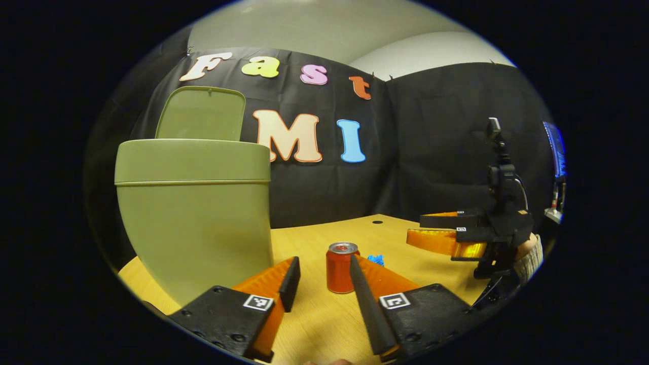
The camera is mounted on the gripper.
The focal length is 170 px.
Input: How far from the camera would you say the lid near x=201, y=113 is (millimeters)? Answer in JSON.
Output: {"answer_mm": 220}
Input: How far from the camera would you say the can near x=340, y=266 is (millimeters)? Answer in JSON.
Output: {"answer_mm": 219}
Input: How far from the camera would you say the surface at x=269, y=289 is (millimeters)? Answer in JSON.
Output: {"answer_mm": 79}
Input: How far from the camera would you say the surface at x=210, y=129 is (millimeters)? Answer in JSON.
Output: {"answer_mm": 241}
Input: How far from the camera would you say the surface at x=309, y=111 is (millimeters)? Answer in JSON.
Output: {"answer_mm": 760}
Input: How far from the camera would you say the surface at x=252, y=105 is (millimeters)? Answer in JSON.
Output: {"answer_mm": 627}
